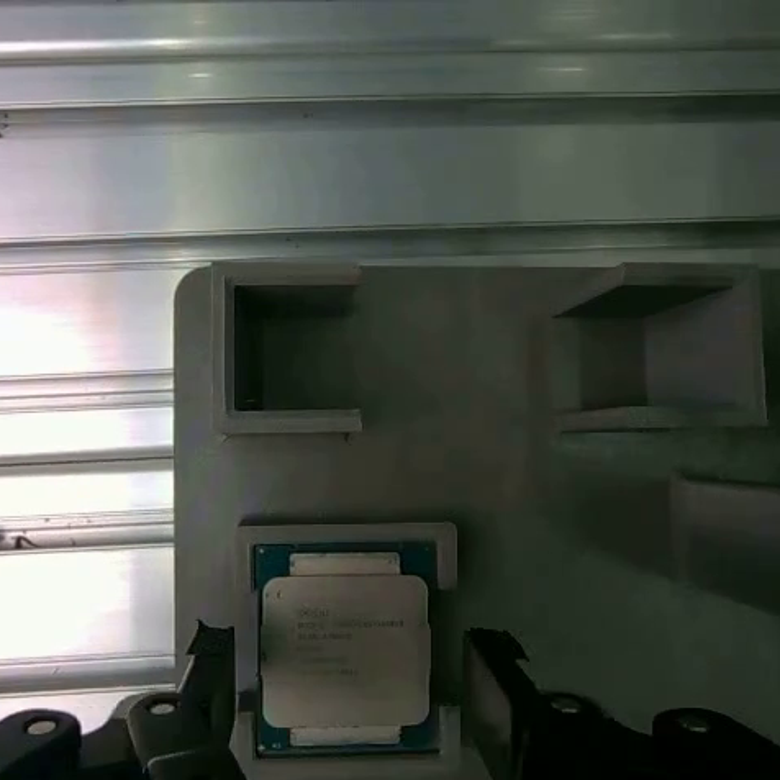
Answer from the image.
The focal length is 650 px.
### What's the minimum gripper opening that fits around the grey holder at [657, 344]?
51 mm

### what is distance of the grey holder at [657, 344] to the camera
179 mm

